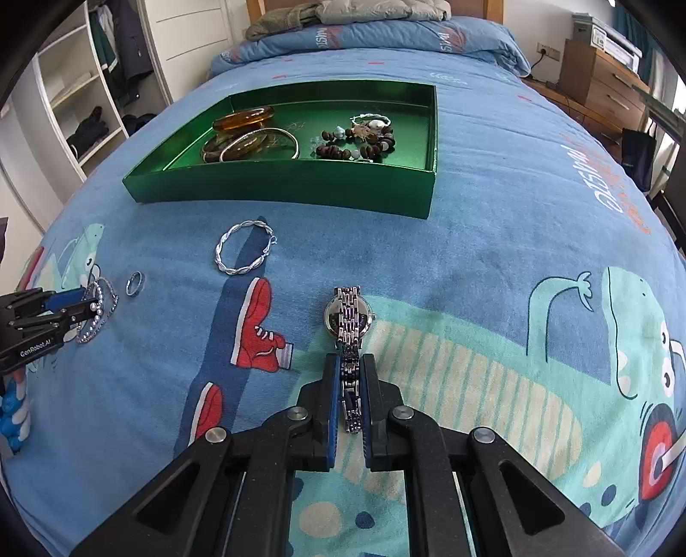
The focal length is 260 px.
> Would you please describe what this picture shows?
A robot gripper reaches over a bed with cartoon-patterned blue bedding, where pieces of jewellery lie in and around an open container, with shelves and other furniture in the background.
> Need to know the nearer one: the silver watch near (350, 319) or the green tray near (279, 188).
The silver watch
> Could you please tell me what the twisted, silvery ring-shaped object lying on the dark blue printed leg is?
A bracelet or bangle.
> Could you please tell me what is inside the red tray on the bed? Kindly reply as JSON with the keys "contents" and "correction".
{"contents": "bracelets and bangles", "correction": "The tray on the bed is green, not red."}
